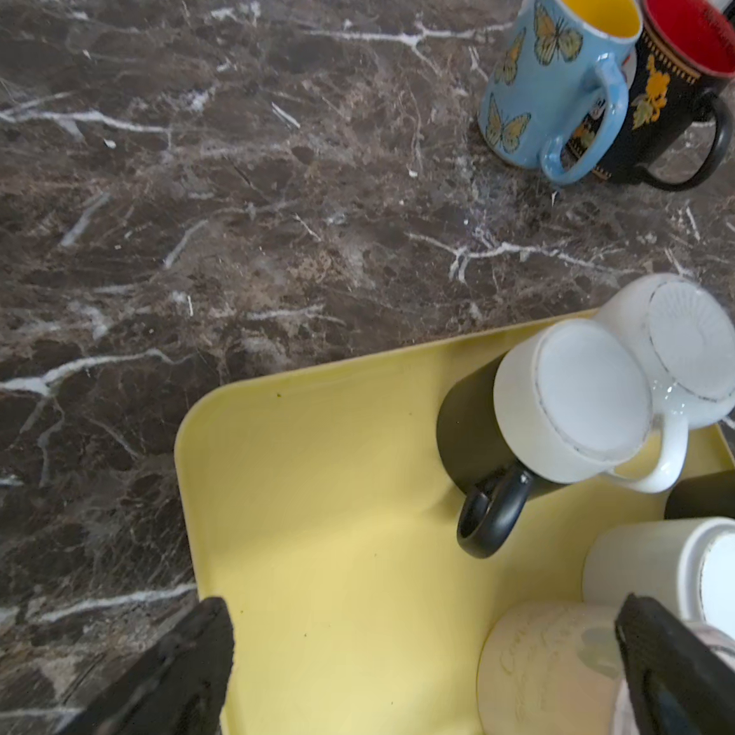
1. If the arm reached for the image centre instead of the red-lined mug at (x=676, y=87), which way would it be off from the red-lined mug at (x=676, y=87), right or left?
Left
2. If I tell the robot to shift its gripper leftward in the camera frame, will that help it reach the blue butterfly mug at (x=549, y=87)?
No
3. If you subtract the horizontal image position of the blue butterfly mug at (x=549, y=87) from that of the red-lined mug at (x=676, y=87), measured from the left edge, is the result positive?
Yes
